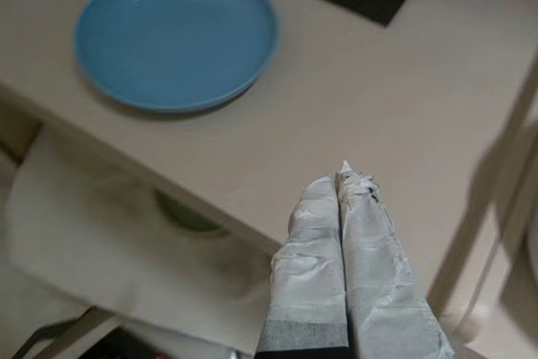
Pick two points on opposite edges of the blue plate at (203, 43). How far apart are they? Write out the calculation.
True size ≈ 18.6 cm
Opposite edges: (75, 43), (276, 43)
Size in pixels = 276 - 75 = 201 px
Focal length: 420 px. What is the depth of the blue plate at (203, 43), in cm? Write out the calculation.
Distance from the camera = focal length × true size / size in pixels = 420 × 18.6 / 201 = 38.9 cm
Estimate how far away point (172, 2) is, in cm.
42.3
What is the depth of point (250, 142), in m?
0.364
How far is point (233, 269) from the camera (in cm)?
76.2
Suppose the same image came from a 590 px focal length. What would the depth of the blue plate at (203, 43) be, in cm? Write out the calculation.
Distance from the camera = focal length × true size / size in pixels = 590 × 18.6 / 201 = 54.6 cm
